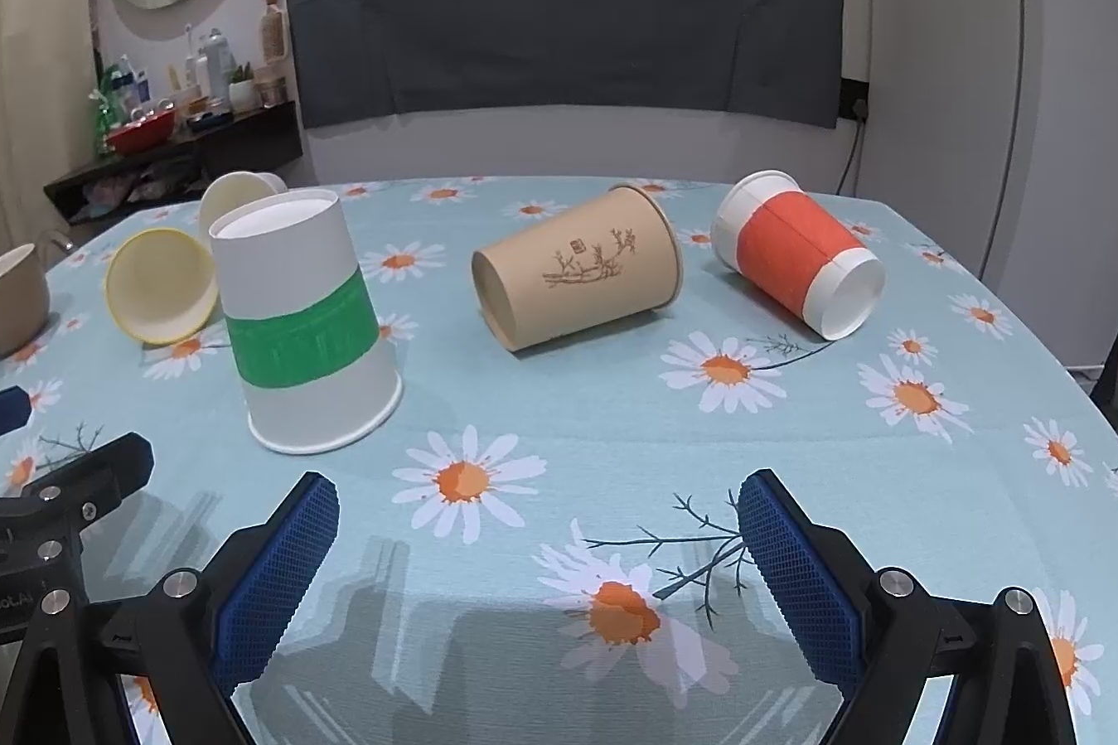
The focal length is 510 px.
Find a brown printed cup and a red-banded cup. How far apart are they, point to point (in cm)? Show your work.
Brown printed cup: at (579, 278), depth ≈ 22.4 cm
Red-banded cup: at (799, 265), depth ≈ 23.7 cm
Difference in the image plane ≈ 11.8 cm
Depth difference = 23.7 − 22.4 = 1.3 cm
Distance = √(difference in the image plane² + depth difference²) = √(11.8² + 1.3²) = 11.9 cm
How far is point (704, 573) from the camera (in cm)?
14.2
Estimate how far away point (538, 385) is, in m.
0.226
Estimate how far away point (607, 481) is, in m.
0.178
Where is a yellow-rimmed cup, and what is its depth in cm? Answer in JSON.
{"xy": [161, 286], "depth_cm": 26.3}
